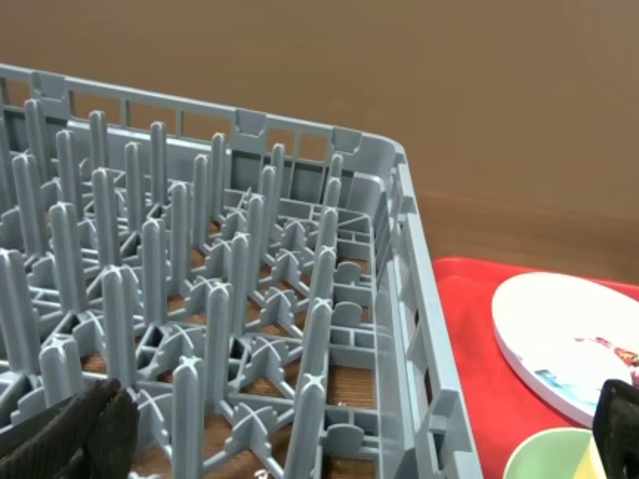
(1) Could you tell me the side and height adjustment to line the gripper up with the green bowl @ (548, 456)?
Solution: 101 mm right and 155 mm down, then it's aligned.
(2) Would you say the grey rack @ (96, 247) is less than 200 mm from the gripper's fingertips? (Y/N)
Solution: N
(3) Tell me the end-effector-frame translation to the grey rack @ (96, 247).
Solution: In the end effector's own frame, reaching the grey rack @ (96, 247) takes a move of 210 mm left, 100 mm down and 258 mm forward.
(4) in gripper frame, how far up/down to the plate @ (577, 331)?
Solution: The gripper's vertical error to the plate @ (577, 331), expressed in its own frame, is 183 mm down.
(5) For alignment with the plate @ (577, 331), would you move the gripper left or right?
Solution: I'd say right.
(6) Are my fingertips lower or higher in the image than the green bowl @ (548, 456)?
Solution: In the image, the fingertips appear higher than the green bowl @ (548, 456).
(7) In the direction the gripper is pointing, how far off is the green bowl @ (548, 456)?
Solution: Looks like 114 mm.
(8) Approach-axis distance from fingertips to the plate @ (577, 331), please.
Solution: About 263 mm.
